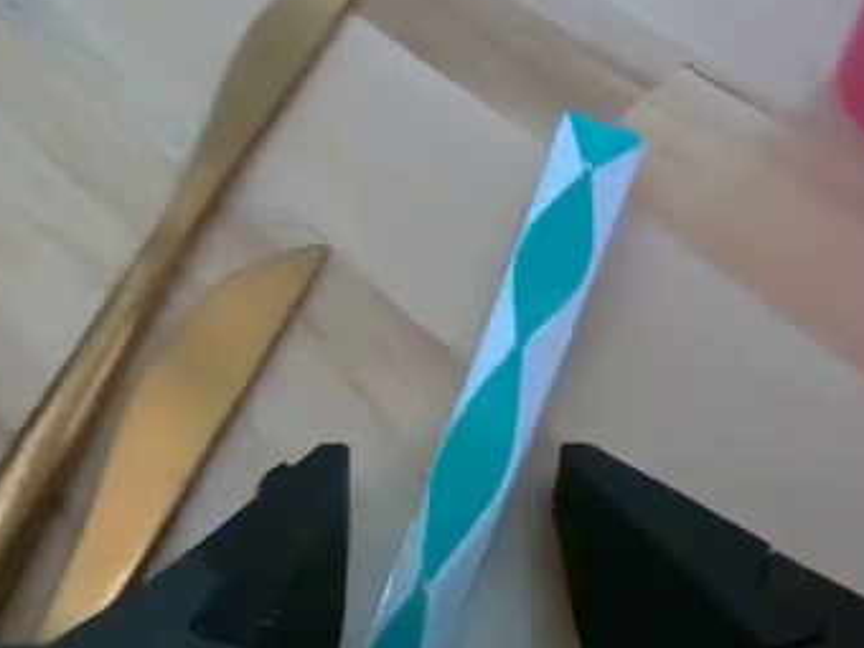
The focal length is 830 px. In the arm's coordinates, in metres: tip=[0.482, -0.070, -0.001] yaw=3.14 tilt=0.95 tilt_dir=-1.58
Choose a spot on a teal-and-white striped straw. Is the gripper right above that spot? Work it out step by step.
Teal-and-white striped straw: pixel (509, 387)
Spot straight below the gripper: (457, 485)
Gap right in the picture ≈ 0.008 m
Gap up in the picture ≈ 0.015 m
Picture right, in the arm's axes = (cos(yaw), sin(yaw)) = (cos(3.14), sin(3.14)) = (-1.000, 0.002)
Picture up, in the arm's axes = (-sin(yaw), cos(yaw)) = (-0.002, -1.000)
Move = gap right · picture right + gap up · picture up = 0.008 · (-1.000, 0.002) + 0.015 · (-0.002, -1.000) = (-0.008, -0.015) m
Goal = tip + move = (0.482, -0.070) + (-0.008, -0.015) = (0.474, -0.085) m
Distance to move = √((-0.008)² + (-0.015)²) = 0.017 m
Lined up (within 0.02 m)? 0.017 < 0.02, so yes
